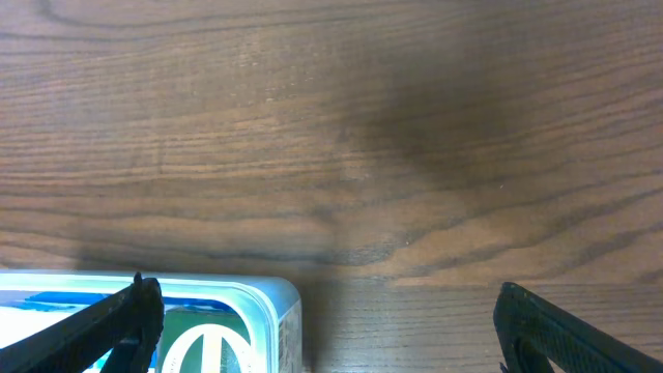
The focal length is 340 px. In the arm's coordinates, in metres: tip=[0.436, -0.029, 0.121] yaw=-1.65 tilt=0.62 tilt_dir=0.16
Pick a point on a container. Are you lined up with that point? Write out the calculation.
Container: at (259, 337)
Going straight down, the gripper lands at: (362, 271)
Error right in the image: about -0.045 m
Error up in the image: about -0.027 m
Image right, in the arm's axes = (cos(yaw), sin(yaw)) = (cos(-1.65), sin(-1.65)) = (-0.079, -0.997)
Image up, in the arm's axes = (-sin(yaw), cos(yaw)) = (0.997, -0.079)
Move = error right * image right + error up * image up = -0.045 * (-0.079, -0.997) + (-0.027) * (0.997, -0.079) = (-0.023, 0.047) m
Target = tip + move = (0.436, -0.029) + (-0.023, 0.047) = (0.413, 0.018) m
Length of the move = sqrt((-0.023)^2 + 0.047^2) = 0.052 m
Lined up (within 0.02 m)? 0.052 >= 0.02, so no
